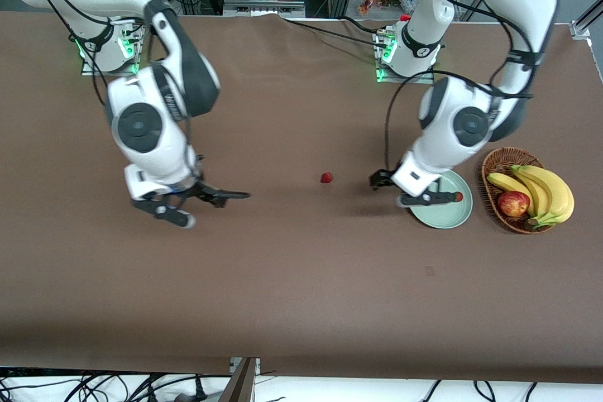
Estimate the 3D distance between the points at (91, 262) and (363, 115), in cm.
95.9
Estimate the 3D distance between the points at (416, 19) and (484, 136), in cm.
63.1
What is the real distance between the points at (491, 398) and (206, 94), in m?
1.036
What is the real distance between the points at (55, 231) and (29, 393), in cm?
42.9
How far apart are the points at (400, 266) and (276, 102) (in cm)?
64.4
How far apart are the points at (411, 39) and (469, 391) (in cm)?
101.4
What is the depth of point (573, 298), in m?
1.020
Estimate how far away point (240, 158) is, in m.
1.156
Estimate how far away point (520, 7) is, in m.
0.606
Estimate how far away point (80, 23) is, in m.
1.073
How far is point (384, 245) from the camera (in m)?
1.063
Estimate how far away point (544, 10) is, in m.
0.600
